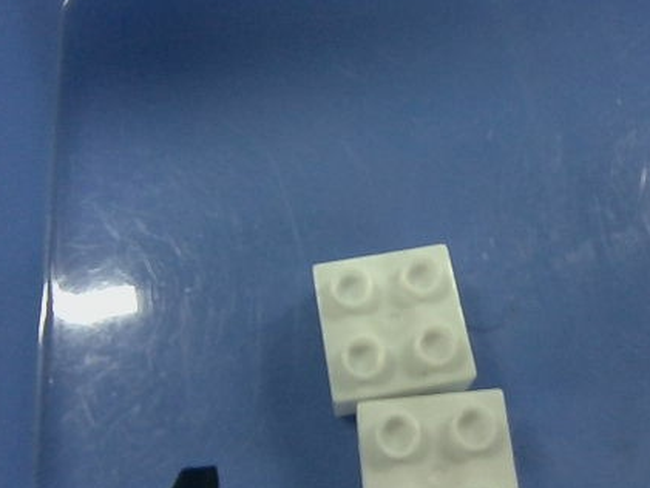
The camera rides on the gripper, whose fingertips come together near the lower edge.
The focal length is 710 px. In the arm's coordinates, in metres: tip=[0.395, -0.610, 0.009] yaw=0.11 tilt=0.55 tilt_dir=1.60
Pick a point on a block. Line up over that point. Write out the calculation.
Block: at (437, 465)
Spot straight below the gripper: (435, 485)
Offset right in the picture ≈ -0.002 m
Offset up in the picture ≈ 0.002 m
Picture right, in the arm's axes = (cos(yaw), sin(yaw)) = (cos(0.11), sin(0.11)) = (0.994, 0.110)
Picture up, in the arm's axes = (-sin(yaw), cos(yaw)) = (-0.110, 0.994)
Move = offset right × picture right + offset up × picture up = -0.002 × (0.994, 0.110) + 0.002 × (-0.110, 0.994) = (-0.002, 0.002) m
Target = tip + move = (0.395, -0.610) + (-0.002, 0.002) = (0.393, -0.608) m
Length of the move = √((-0.002)² + 0.002²) = 0.003 m
Lined up to begin with (within 0.02 m)? 0.003 < 0.02, so yes
